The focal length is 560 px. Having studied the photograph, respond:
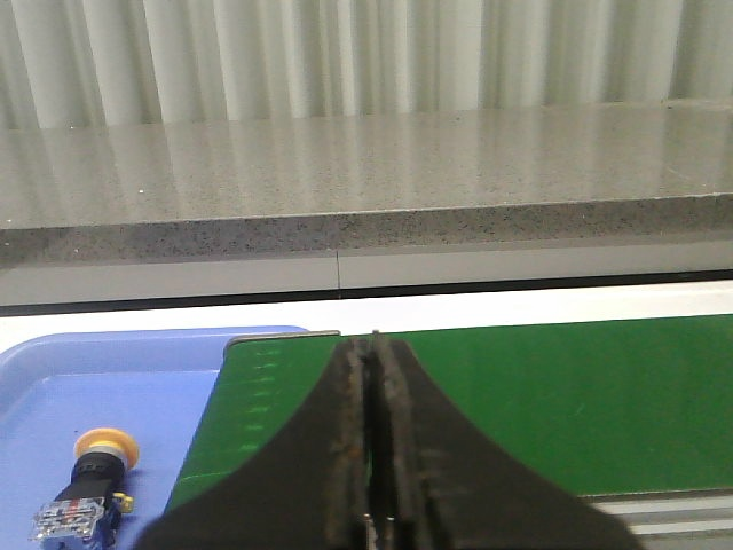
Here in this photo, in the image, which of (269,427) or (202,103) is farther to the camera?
(202,103)

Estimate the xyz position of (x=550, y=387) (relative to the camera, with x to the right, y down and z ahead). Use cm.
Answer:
(10.4, 7.9, 32.1)

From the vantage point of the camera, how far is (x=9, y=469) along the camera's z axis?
1.244ft

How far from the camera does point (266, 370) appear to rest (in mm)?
353

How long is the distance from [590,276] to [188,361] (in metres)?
0.402

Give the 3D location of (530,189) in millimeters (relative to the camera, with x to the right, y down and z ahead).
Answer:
(171, -63, 589)

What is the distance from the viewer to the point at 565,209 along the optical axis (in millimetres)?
546

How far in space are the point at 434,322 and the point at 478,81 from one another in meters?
0.647

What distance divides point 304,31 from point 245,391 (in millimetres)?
833

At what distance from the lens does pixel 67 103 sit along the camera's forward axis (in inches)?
41.79

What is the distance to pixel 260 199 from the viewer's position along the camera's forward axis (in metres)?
0.603

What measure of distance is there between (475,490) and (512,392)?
271 mm

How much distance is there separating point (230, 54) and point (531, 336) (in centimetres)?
85.6

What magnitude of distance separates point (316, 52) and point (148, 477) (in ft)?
2.761

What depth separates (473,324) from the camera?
1.709 feet

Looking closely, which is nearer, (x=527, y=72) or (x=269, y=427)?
(x=269, y=427)

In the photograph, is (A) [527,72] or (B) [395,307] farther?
(A) [527,72]

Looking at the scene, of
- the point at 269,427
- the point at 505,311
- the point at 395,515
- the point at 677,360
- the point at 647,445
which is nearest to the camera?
the point at 395,515

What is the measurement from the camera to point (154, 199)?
24.46 inches

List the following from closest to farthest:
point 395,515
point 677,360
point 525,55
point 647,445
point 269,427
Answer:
1. point 395,515
2. point 647,445
3. point 269,427
4. point 677,360
5. point 525,55

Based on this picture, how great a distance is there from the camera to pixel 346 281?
586 millimetres

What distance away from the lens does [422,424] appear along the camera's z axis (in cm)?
7.9

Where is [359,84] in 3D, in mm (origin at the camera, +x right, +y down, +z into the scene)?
(-16, -307, 1046)
